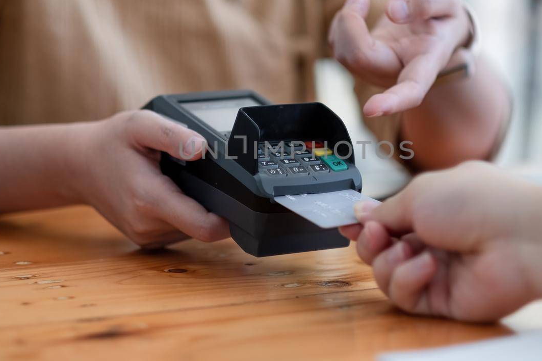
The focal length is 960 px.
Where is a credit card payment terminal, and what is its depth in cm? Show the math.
Pixel: (261, 165)
Opposite edges: (152, 100), (347, 240)
Size in the image = √((347 − 152)² + (240 − 100)²) = 240 px
Actual size ≈ 15.8 cm
Distance = focal length × actual size ÷ size in the image = 960 × 15.8 ÷ 240 = 63.2 cm
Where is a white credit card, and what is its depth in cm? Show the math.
Pixel: (325, 207)
Opposite edges: (275, 200), (379, 203)
Size in the image = √((379 − 275)² + (203 − 200)²) = 104 px
Actual size ≈ 6.3 cm
Distance = focal length × actual size ÷ size in the image = 960 × 6.3 ÷ 104 = 58.2 cm
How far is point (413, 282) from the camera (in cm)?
54.5
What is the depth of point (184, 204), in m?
0.662
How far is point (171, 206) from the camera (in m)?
0.660
